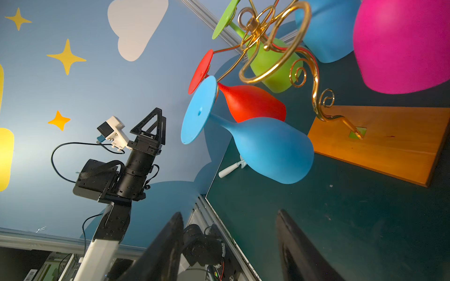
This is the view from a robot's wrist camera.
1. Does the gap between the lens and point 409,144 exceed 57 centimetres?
no
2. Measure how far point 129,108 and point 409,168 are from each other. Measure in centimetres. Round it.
about 81 centimetres
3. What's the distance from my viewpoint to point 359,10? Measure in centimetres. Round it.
about 16 centimetres
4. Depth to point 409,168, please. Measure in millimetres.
about 252 millimetres
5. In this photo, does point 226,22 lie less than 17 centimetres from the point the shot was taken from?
no
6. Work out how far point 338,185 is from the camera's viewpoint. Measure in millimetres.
about 335 millimetres
